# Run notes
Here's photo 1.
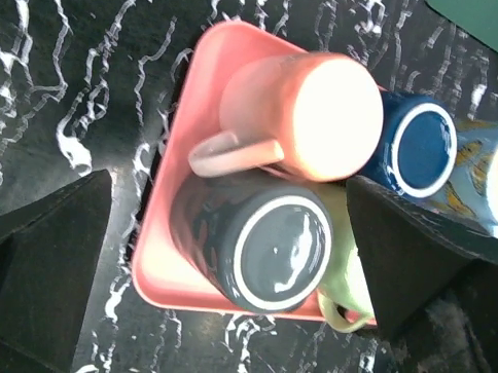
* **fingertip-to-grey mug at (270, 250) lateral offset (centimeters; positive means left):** -2.2
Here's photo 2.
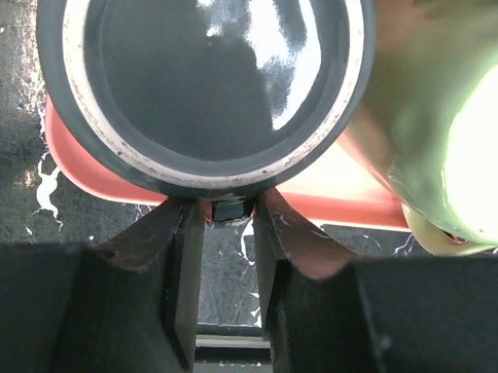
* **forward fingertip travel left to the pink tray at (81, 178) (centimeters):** 1.7
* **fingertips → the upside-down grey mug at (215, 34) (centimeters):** 7.0
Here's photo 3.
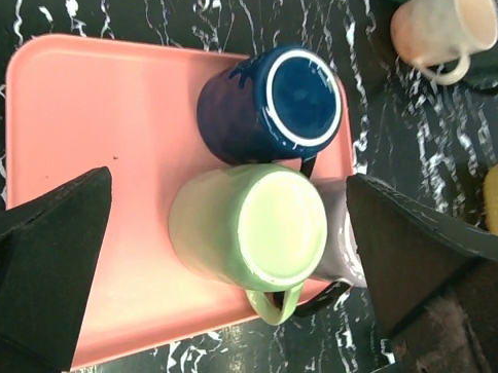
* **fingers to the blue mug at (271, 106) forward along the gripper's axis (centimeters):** 10.5
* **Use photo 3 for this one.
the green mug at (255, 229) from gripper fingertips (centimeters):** 10.3
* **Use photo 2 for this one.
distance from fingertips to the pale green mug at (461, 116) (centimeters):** 7.9
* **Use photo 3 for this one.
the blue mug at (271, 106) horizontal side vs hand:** right
